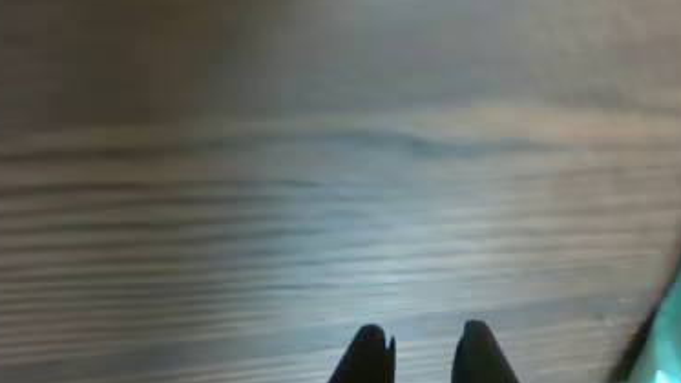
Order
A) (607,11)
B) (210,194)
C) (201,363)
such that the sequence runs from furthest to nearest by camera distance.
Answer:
1. (201,363)
2. (210,194)
3. (607,11)

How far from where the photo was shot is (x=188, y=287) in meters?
0.175

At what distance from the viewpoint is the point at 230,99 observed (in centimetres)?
14.6

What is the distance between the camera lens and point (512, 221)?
168mm

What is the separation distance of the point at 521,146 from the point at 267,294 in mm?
84

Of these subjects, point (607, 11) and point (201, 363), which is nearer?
point (607, 11)

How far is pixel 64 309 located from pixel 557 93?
0.147m

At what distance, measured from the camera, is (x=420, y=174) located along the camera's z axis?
6.24 inches

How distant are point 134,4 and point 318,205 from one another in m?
0.066

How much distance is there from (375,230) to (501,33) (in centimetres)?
6.4

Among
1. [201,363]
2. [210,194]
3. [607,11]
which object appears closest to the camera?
[607,11]

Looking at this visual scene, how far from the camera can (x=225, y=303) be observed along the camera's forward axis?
0.179 metres

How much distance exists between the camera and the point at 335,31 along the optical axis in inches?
5.42

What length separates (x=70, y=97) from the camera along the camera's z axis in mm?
144

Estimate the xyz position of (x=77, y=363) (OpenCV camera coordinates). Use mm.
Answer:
(-76, 50, 187)

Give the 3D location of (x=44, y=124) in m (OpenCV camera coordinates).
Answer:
(-0.069, -0.016, 0.148)

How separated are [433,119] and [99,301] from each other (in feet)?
0.345

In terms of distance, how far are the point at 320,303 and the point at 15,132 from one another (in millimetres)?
91

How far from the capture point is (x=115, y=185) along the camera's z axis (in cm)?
15.7

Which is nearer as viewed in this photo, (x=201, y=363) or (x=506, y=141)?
(x=506, y=141)

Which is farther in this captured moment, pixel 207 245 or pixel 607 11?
pixel 207 245

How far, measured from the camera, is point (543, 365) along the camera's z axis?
0.200 m

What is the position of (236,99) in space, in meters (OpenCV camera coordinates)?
(-0.024, -0.022, 0.146)
